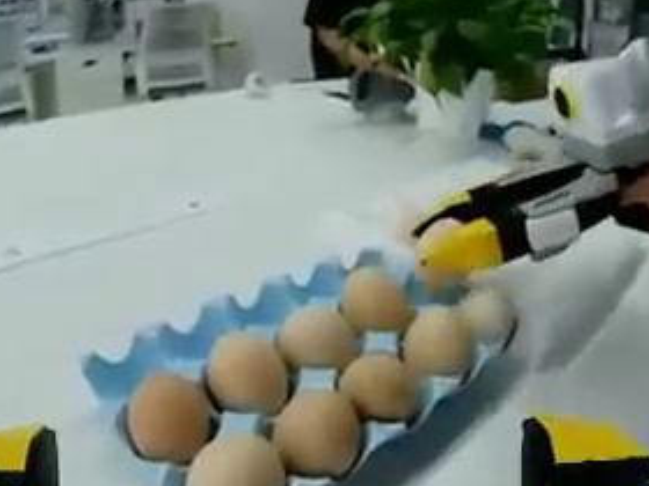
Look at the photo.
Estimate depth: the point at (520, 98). Its depth is about 127.3 centimeters.
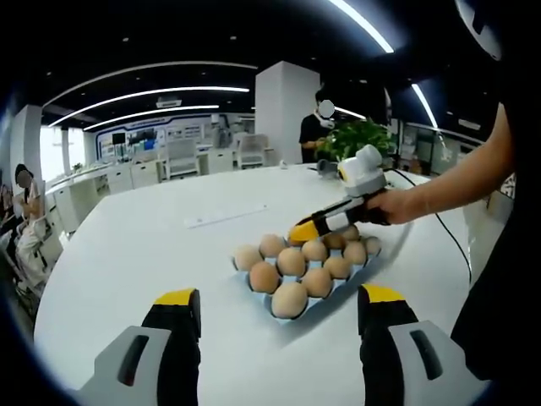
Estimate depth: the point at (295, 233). Its depth is about 28.4 centimeters.
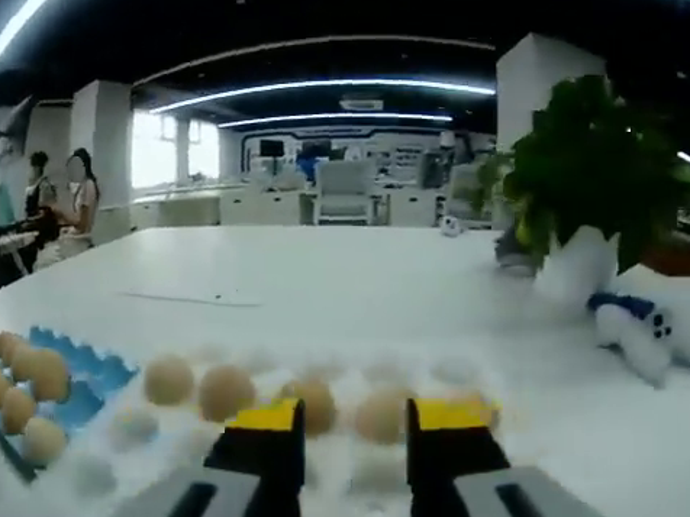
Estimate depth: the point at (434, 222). Its depth is about 250.0 centimeters.
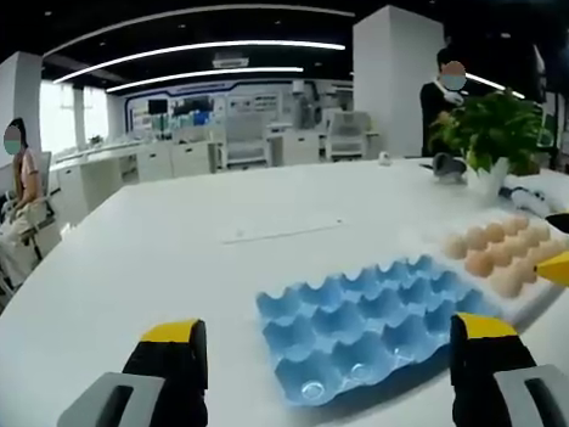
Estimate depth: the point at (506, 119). Its depth is about 46.9 centimeters.
